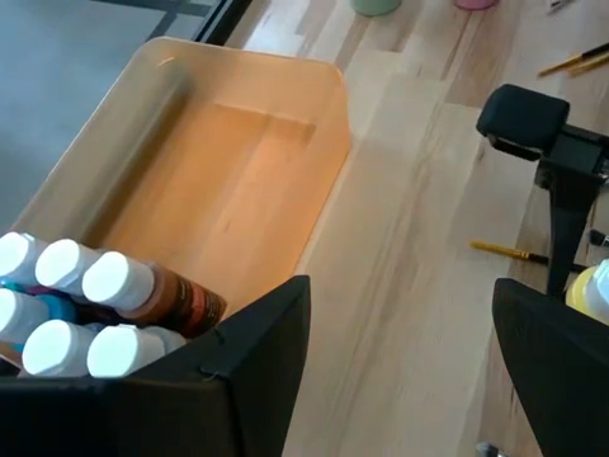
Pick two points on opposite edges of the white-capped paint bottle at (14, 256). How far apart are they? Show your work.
Physical size ≈ 2.7 cm
Edge pixels: (9, 280), (20, 233)
Size in the image = √((20 - 9)² + (280 - 233)²) = 48 px
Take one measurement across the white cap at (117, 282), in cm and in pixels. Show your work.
Physical size ≈ 2.5 cm
Edge pixels: (107, 305), (129, 259)
Size in the image = √((129 - 107)² + (305 - 259)²) = 51 px
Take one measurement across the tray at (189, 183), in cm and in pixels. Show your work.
Physical size ≈ 19.4 cm
Edge pixels: (93, 115), (321, 207)
Size in the image = √((321 - 93)² + (207 - 115)²) = 246 px
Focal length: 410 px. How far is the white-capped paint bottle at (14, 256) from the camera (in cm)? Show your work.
Depth = focal length · physical size / size in the image = 410 · 2.7 / 48 = 23.1 cm
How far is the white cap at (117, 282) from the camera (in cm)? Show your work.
Depth = focal length · physical size / size in the image = 410 · 2.5 / 51 = 20.1 cm
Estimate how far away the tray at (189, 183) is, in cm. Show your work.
Depth = focal length · physical size / size in the image = 410 · 19.4 / 246 = 32.3 cm
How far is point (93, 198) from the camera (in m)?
0.330
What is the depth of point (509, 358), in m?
0.097
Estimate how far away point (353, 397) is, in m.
0.258
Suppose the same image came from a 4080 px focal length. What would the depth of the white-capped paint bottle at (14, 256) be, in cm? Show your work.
Depth = focal length · physical size / size in the image = 4080 · 2.7 / 48 = 229.5 cm
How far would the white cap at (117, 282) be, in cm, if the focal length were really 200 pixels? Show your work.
Depth = focal length · physical size / size in the image = 200 · 2.5 / 51 = 9.8 cm
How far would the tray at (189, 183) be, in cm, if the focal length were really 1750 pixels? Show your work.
Depth = focal length · physical size / size in the image = 1750 · 19.4 / 246 = 138.0 cm
